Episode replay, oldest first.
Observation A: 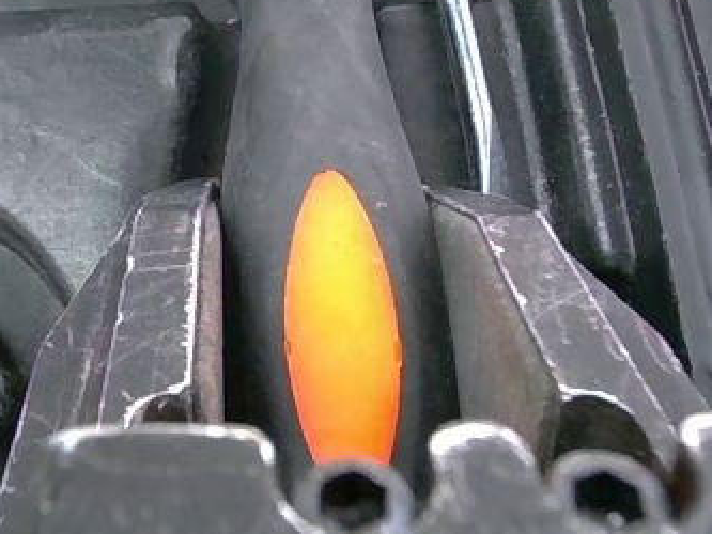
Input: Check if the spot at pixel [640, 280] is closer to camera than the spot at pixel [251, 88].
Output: no
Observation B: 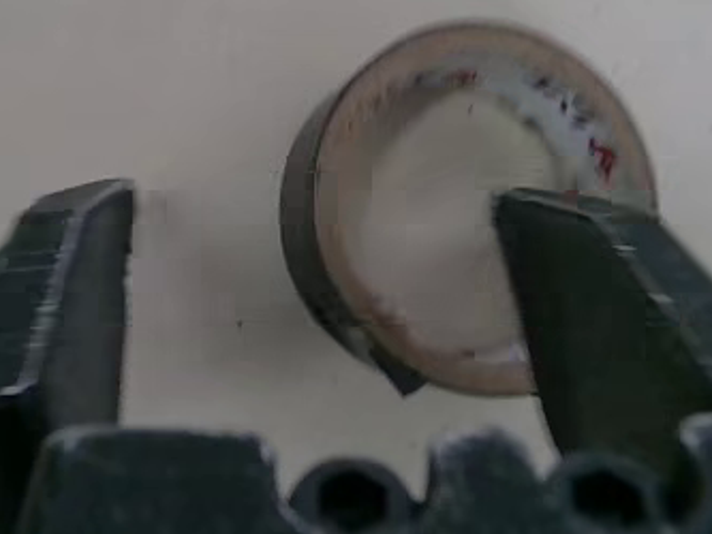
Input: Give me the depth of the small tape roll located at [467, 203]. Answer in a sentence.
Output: Relative to the camera, the small tape roll located at [467, 203] sits at a depth of 5.0 in.
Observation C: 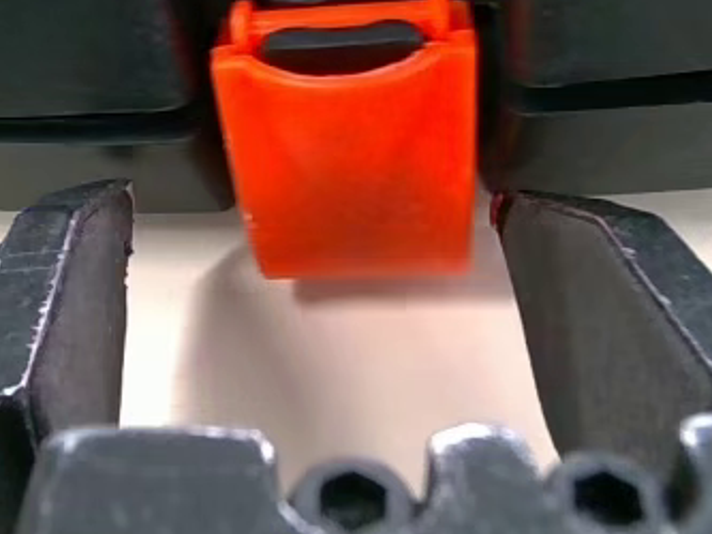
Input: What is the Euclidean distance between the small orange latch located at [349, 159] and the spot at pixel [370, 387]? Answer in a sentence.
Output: Measured in 3D, the distance from the small orange latch located at [349, 159] to the spot at pixel [370, 387] is 1.6 in.
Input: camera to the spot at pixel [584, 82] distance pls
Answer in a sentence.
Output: The camera sees the spot at pixel [584, 82] at a depth of 3.5 in.
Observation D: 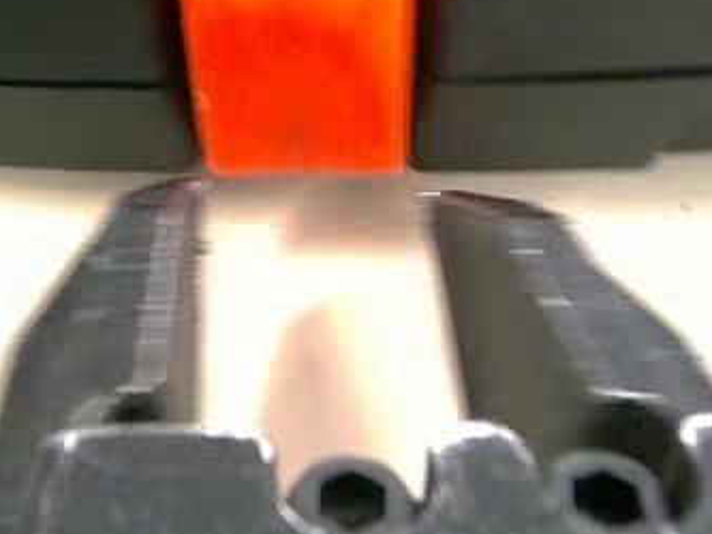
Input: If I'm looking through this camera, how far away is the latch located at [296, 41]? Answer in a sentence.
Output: The distance between the lens and the latch located at [296, 41] is 4.0 in.
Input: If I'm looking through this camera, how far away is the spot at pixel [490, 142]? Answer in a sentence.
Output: The spot at pixel [490, 142] has a depth from the camera of 5.2 in.
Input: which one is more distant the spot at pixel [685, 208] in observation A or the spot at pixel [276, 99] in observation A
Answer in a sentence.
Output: As for the spot at pixel [685, 208] in observation A and the spot at pixel [276, 99] in observation A, the farther away is the spot at pixel [685, 208] in observation A.
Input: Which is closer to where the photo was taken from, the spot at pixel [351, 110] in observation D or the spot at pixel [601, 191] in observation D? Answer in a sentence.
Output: Depth-wise, of the spot at pixel [351, 110] in observation D and the spot at pixel [601, 191] in observation D, the nearer is the spot at pixel [351, 110] in observation D.
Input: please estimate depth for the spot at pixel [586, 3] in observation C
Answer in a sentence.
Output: The spot at pixel [586, 3] in observation C has a depth from the camera of 3.1 in.
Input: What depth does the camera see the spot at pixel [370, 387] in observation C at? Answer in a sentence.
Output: From the lens, the spot at pixel [370, 387] in observation C is about 4.6 in away.
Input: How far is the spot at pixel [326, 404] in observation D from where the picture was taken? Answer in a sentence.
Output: The spot at pixel [326, 404] in observation D sits 5.0 in from the camera.
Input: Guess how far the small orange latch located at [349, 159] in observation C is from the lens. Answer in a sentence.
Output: The estimated depth of the small orange latch located at [349, 159] in observation C from the camera is 3.5 in.
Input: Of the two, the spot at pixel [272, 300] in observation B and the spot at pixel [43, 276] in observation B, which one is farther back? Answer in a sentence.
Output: Checking the spot at pixel [272, 300] in observation B against the spot at pixel [43, 276] in observation B, the farther from the camera turns out to be the spot at pixel [272, 300] in observation B.
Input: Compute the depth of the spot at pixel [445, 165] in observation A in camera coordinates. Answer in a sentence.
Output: From where the picture was taken, the spot at pixel [445, 165] in observation A is about 4.8 in away.
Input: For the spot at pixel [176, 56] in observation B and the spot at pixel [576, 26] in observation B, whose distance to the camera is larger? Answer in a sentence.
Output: Given the spot at pixel [176, 56] in observation B and the spot at pixel [576, 26] in observation B, the farther one from the lens is the spot at pixel [576, 26] in observation B.
